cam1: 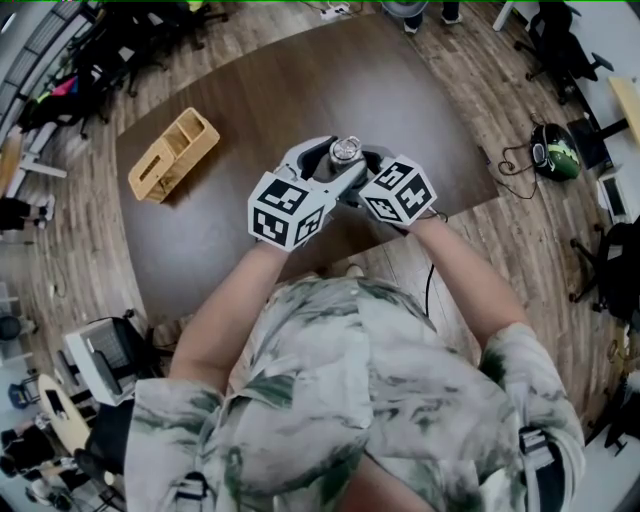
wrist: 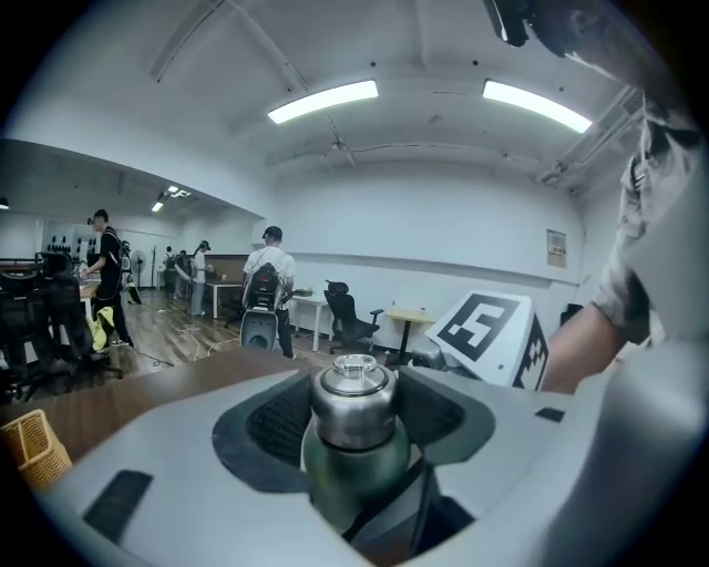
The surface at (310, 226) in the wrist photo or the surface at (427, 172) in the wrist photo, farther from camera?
the surface at (310, 226) in the wrist photo
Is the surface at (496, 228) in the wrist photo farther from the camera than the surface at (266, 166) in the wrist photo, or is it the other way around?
the surface at (266, 166) in the wrist photo
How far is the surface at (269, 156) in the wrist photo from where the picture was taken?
2.73 meters
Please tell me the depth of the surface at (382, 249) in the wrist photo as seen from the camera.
2.58 meters
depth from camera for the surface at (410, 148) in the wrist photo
2.15 meters
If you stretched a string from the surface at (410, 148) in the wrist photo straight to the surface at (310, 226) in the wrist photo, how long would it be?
2.16 meters
